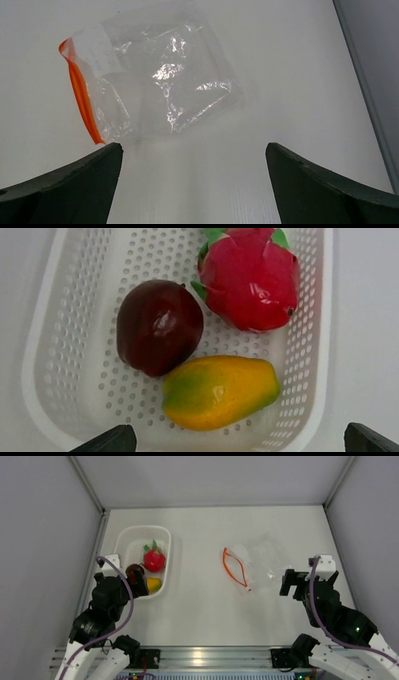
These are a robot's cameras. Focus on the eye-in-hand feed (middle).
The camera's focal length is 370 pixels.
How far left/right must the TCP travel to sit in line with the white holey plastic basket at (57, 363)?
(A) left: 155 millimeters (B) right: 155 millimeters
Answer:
A
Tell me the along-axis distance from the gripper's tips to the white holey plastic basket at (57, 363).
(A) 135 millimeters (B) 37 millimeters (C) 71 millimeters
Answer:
A
